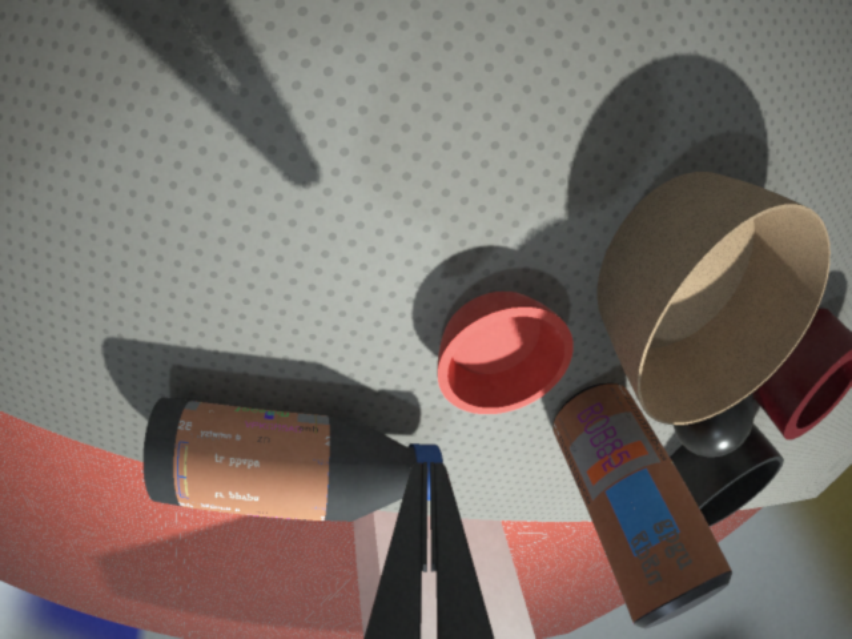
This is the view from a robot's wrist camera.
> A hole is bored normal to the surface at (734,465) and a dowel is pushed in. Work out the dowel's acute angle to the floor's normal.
87 deg
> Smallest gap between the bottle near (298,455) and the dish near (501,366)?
3 centimeters
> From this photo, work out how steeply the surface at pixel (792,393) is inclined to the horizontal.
90 deg
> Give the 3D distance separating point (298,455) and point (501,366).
10 centimeters
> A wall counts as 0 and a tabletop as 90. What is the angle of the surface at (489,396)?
14 deg
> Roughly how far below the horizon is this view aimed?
52 deg
